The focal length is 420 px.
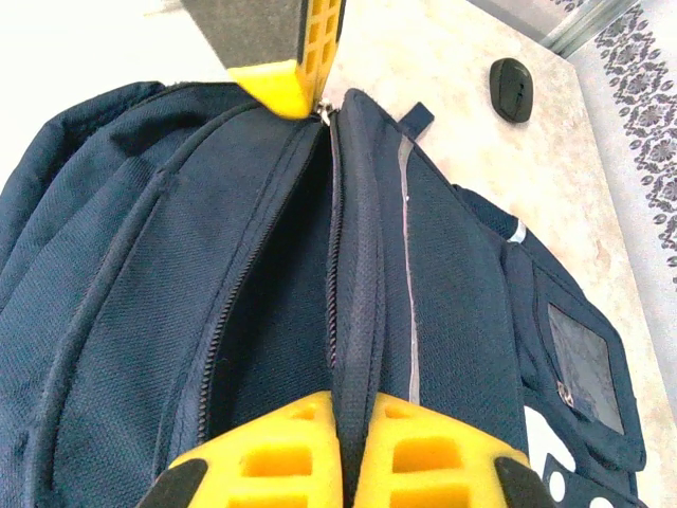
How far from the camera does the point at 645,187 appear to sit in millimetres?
551

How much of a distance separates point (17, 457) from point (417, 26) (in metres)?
0.551

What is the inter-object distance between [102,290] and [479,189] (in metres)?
0.404

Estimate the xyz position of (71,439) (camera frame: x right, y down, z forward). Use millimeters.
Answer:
(-66, 44, 101)

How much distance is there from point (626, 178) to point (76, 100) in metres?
0.652

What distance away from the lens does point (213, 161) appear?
0.163 m

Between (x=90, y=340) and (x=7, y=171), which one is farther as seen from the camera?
(x=7, y=171)

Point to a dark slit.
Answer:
(280, 318)

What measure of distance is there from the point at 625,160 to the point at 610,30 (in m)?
0.233

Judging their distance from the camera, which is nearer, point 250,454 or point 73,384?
point 250,454

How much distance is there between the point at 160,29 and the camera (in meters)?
0.329

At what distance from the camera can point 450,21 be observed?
21.58 inches

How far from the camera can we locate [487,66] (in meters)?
0.551

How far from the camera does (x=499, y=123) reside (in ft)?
1.686

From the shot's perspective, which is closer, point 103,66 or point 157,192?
point 157,192

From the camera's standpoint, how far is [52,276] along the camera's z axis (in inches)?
5.12

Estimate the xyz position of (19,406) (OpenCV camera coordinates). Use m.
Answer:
(-0.085, 0.040, 0.110)

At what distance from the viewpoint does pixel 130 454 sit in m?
0.101
